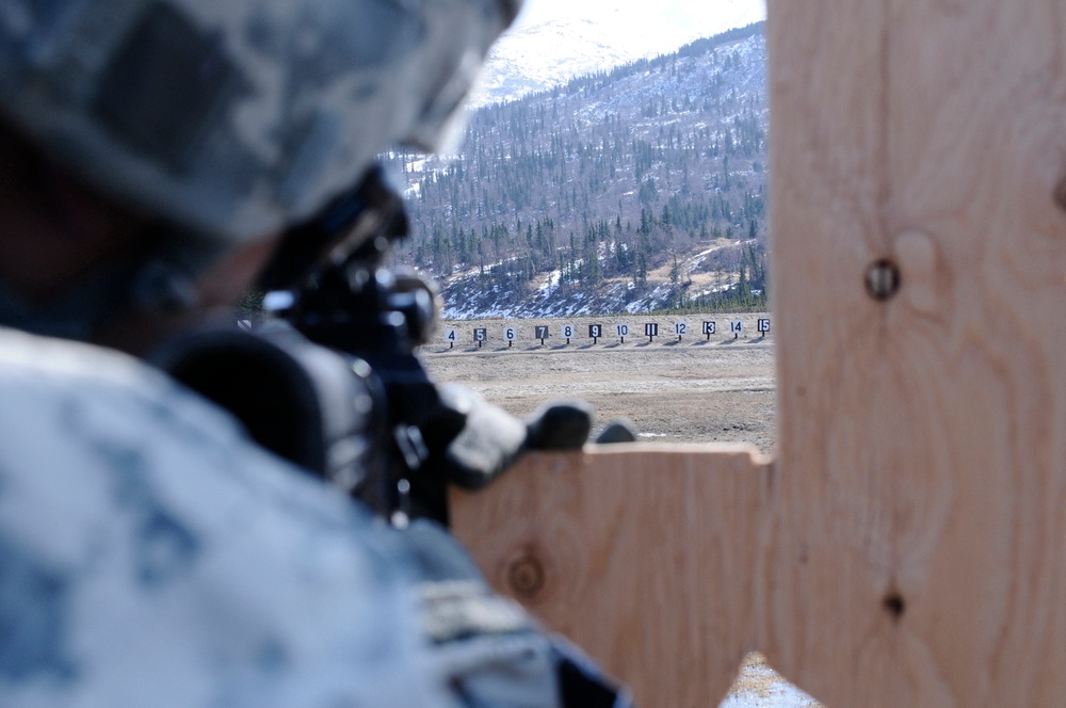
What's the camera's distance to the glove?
1.42 m
